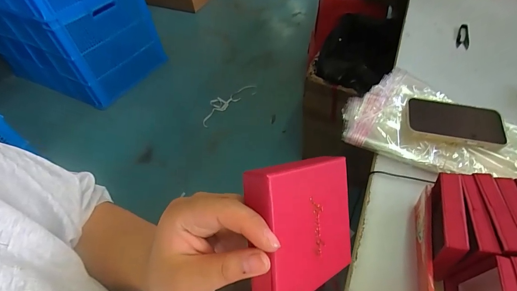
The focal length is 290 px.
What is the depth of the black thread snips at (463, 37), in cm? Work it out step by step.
Edges: (465, 24), (465, 49)
Actual span across the line of sight ≈ 6.1 cm
Span in the image = 49 - 24 = 25 px
Depth = focal length * actual span / span in the image = 290 * 6.1 / 25 = 70.8 cm
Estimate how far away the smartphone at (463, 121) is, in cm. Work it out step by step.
Edges: (406, 116), (505, 132)
Actual span across the line of sight ≈ 15.6 cm
Span in the image = sqrt((505 - 406)^2 + (132 - 116)^2) = 100 px
Depth = focal length * actual span / span in the image = 290 * 15.6 / 100 = 45.2 cm
